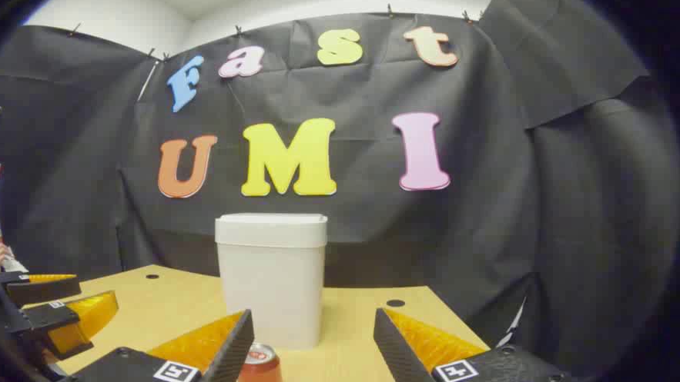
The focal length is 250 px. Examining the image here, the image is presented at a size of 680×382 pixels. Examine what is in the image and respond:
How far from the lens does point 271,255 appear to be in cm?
38.7

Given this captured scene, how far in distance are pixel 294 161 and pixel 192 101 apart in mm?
658

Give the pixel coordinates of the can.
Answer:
[260, 375]

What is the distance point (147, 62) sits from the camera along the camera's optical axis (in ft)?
3.013

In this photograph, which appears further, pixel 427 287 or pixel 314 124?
pixel 314 124

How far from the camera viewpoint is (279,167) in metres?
0.854

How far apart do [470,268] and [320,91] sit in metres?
0.914

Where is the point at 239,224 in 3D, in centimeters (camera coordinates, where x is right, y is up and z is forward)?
(-16.7, -6.2, 38.6)

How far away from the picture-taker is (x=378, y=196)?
78.1cm

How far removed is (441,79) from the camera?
2.549 ft

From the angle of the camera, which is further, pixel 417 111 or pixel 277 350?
pixel 417 111

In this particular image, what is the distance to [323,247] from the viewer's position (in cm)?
41.5

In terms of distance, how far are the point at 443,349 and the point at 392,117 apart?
0.834 meters

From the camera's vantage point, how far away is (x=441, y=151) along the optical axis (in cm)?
75.0

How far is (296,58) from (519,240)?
119.2 cm

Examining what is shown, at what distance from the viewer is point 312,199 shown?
82.6cm

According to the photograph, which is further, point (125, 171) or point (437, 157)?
point (125, 171)

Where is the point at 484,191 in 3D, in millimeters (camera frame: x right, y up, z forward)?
(486, 8, 721)
